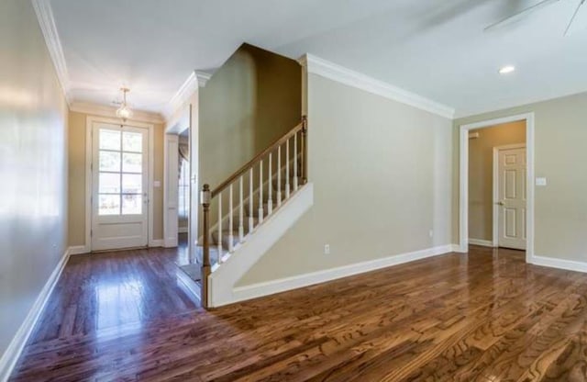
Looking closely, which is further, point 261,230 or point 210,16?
point 261,230

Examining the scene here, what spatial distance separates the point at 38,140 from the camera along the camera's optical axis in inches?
105

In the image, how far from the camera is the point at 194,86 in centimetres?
398

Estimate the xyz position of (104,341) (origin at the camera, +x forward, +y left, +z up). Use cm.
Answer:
(219, 143, -113)

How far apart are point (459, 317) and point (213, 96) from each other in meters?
3.86

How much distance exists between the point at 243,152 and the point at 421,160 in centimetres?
307

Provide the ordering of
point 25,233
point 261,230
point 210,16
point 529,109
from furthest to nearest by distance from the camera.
point 529,109 → point 261,230 → point 210,16 → point 25,233

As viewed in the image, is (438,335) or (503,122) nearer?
(438,335)

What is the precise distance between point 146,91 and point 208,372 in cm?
420

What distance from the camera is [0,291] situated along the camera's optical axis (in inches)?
66.4

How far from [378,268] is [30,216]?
3999 mm

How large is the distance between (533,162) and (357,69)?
11.0 feet

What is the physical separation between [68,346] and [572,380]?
3.34 m

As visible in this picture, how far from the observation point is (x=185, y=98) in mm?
4430

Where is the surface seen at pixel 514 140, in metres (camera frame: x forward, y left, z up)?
(5.95, -4.54, 1.03)

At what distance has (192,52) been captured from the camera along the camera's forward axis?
328 cm

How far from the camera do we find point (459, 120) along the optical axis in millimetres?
5617

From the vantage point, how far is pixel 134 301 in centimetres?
297

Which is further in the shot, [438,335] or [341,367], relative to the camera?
[438,335]

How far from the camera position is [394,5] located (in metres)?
2.50

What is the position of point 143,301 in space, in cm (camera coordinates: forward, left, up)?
(297, 154, -114)

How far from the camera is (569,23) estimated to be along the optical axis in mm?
2693

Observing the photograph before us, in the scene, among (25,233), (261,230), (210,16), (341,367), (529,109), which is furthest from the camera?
(529,109)
